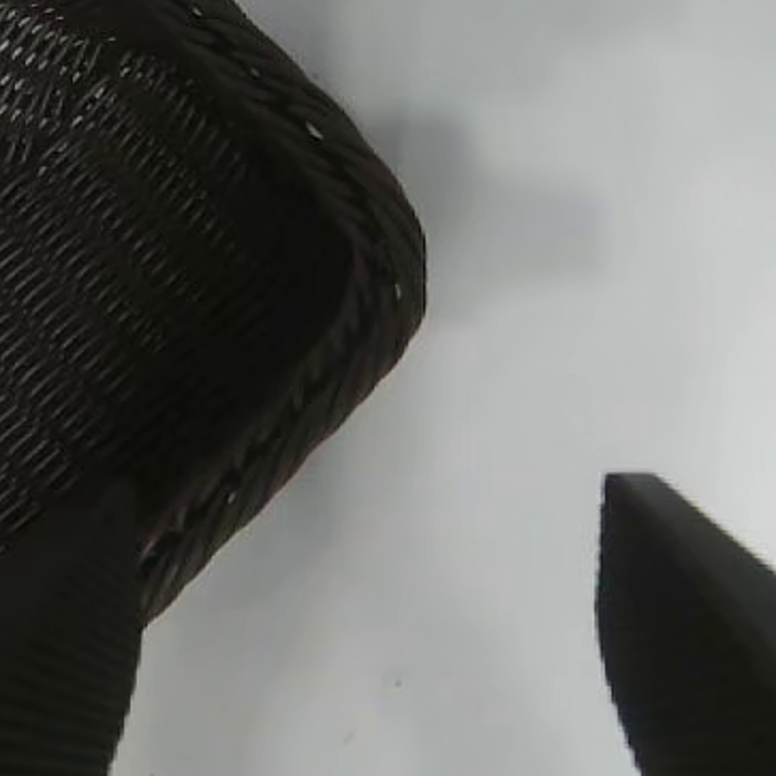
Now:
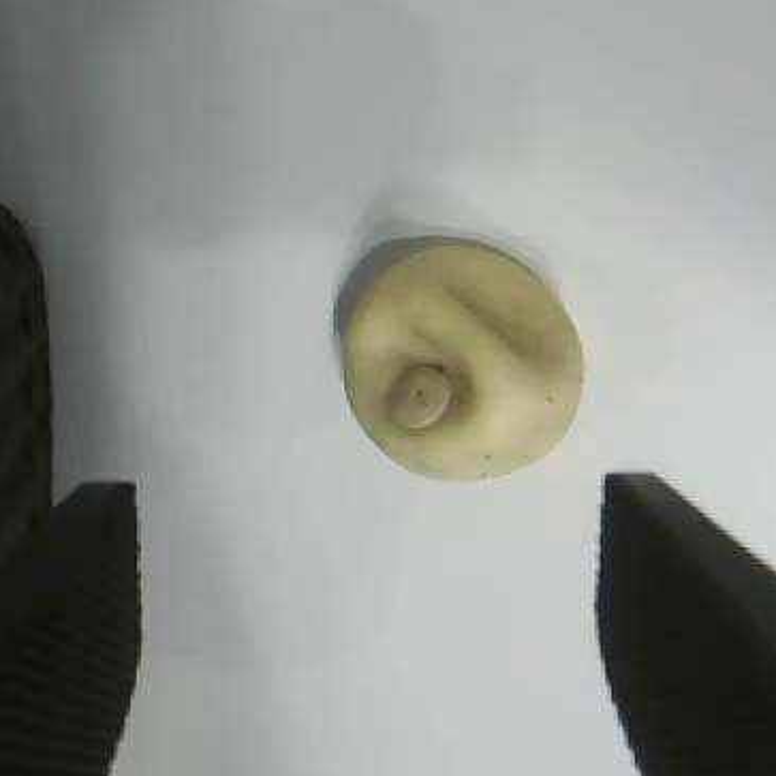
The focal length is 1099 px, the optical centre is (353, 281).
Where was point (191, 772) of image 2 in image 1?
out of view
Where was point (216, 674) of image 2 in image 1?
out of view
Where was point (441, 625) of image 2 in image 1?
out of view
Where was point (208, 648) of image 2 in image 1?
out of view
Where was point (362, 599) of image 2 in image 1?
out of view
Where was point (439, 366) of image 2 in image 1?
out of view
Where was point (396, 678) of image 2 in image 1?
out of view
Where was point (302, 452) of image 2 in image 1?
out of view
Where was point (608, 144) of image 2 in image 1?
out of view
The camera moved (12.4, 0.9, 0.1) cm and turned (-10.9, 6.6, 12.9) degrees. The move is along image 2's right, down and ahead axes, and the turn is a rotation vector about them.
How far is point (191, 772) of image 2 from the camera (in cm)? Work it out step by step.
Match in image 1: out of view, so can't triangulate
Estimated depth: about 32.7 cm
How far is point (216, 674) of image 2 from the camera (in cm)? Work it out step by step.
Match in image 1: out of view, so can't triangulate
Estimated depth: about 32.1 cm
